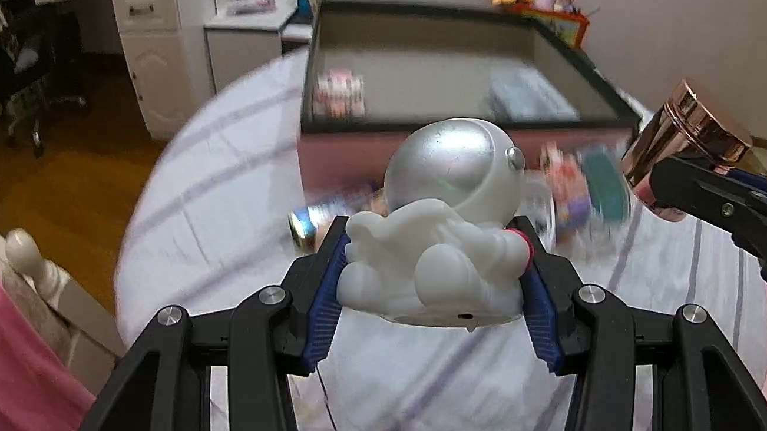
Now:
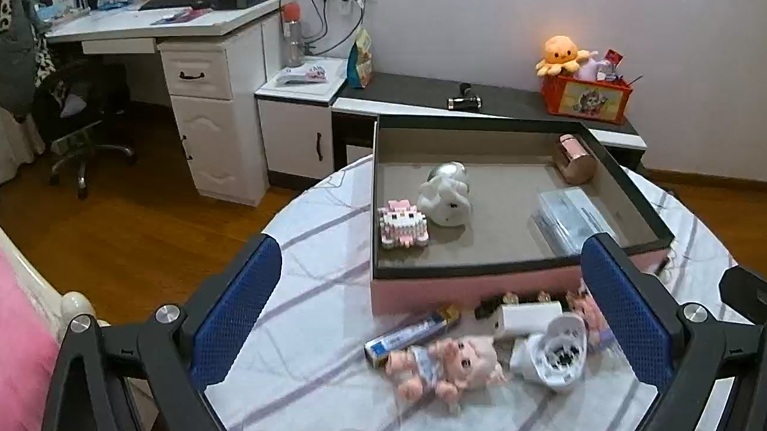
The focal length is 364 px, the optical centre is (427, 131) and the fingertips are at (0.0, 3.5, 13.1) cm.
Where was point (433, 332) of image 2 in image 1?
[369, 198]
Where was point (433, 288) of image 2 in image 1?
[369, 148]
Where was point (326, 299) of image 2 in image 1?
[253, 178]
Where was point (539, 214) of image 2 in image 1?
[492, 94]
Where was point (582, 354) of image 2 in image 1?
[550, 231]
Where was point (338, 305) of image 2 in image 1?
[265, 183]
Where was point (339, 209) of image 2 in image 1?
[273, 89]
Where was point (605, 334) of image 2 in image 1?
[574, 206]
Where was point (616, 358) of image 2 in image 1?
[589, 249]
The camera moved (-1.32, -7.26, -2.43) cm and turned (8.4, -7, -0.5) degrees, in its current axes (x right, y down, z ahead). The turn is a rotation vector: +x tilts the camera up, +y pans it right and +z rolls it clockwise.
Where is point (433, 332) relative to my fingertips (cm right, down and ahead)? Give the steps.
Match in image 1: (369, 198)
Lens distortion: too large to triangulate
Depth by eye ≈ 24.4 cm
Right of the camera ≈ 0.5 cm
Down from the camera ≈ 15.2 cm
From the fingertips = (right, down, depth) - fingertips = (0.5, 15.2, 24.4) - (0.0, 3.5, 13.1) = (0.5, 11.7, 11.3) cm
Between the fingers? no
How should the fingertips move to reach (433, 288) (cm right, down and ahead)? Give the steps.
Match in image 1: (369, 148)
Lens distortion: too large to triangulate
Depth by eye ≈ 25.6 cm
Right of the camera ≈ 0.5 cm
Down from the camera ≈ 11.9 cm
From the fingertips = (right, down, depth) - fingertips = (0.5, 11.9, 25.6) - (0.0, 3.5, 13.1) = (0.5, 8.4, 12.5) cm
Between the fingers? no
